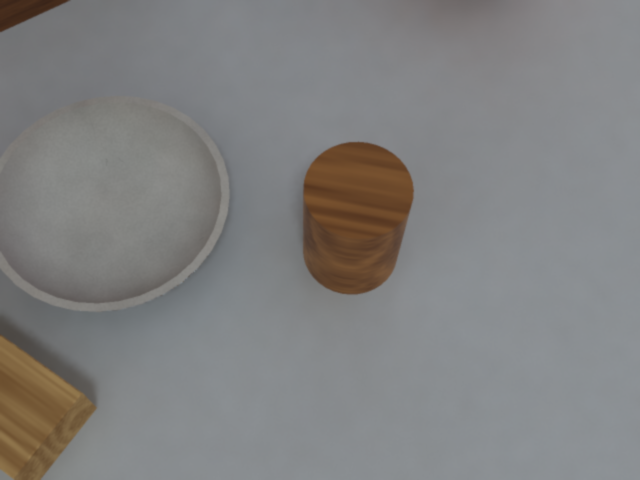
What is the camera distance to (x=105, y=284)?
0.972 ft

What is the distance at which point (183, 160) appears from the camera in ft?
1.032

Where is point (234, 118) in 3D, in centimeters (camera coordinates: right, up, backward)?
(-3.5, 5.0, -33.5)

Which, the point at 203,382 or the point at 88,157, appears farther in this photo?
the point at 88,157

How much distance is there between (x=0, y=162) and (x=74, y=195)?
0.097 ft

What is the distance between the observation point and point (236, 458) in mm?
276

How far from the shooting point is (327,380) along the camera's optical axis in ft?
0.945

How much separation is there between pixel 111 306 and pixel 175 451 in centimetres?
5.4

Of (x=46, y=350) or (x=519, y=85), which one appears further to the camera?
(x=519, y=85)

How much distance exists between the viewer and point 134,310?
0.977 feet

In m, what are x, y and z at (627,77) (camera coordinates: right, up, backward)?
(0.133, 0.070, -0.348)

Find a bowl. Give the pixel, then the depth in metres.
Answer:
(109,203), 0.312 metres

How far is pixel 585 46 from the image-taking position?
35.4 cm

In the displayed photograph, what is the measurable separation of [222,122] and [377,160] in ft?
0.294

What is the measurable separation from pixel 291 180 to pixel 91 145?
80mm

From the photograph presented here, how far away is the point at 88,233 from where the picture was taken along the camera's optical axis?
306 mm

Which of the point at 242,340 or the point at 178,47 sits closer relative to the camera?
the point at 242,340

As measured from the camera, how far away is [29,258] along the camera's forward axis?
294mm
